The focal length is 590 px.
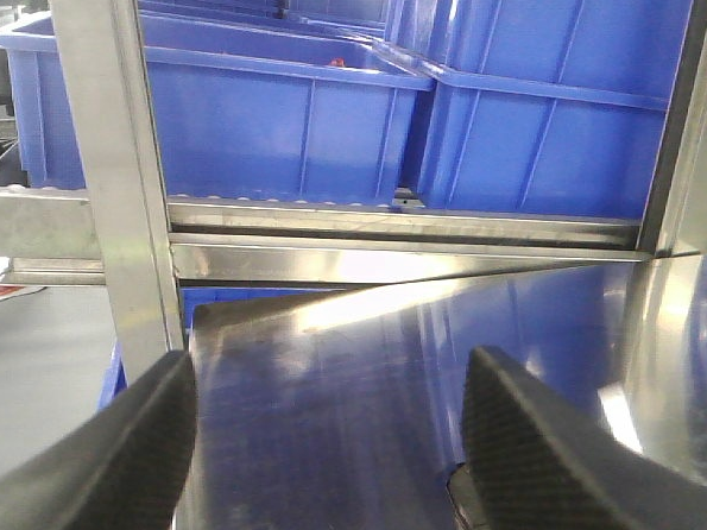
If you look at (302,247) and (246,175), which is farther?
(246,175)

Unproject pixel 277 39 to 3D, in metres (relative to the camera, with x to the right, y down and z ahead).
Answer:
(-0.121, -0.359, 0.920)

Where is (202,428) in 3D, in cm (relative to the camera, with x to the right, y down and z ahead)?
(-11.4, 12.4, 44.9)

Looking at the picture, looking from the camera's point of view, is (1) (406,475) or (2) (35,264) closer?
(1) (406,475)

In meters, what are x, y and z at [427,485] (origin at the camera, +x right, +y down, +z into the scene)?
(0.049, 0.148, 0.404)

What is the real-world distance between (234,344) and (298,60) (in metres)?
0.569

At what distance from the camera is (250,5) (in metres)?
1.475

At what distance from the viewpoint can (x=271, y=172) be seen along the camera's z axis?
28.06 inches

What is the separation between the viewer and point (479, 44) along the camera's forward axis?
0.652m

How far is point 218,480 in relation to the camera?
405mm

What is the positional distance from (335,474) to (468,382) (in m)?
0.316

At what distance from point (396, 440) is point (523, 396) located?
359 millimetres

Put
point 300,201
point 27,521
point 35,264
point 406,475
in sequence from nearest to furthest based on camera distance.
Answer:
point 27,521, point 406,475, point 35,264, point 300,201

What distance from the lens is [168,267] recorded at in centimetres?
58.0

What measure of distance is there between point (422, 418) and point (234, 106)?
15.94 inches

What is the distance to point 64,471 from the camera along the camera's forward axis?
0.074 m

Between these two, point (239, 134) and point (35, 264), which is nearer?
point (35, 264)

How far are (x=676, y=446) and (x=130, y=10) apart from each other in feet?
1.783

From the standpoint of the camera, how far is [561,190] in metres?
0.762

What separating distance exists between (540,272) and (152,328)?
0.432 m

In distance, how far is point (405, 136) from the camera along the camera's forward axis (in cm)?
72.3

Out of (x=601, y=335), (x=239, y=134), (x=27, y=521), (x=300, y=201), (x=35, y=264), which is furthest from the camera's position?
(x=300, y=201)

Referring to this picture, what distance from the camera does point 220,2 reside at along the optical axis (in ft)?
4.617
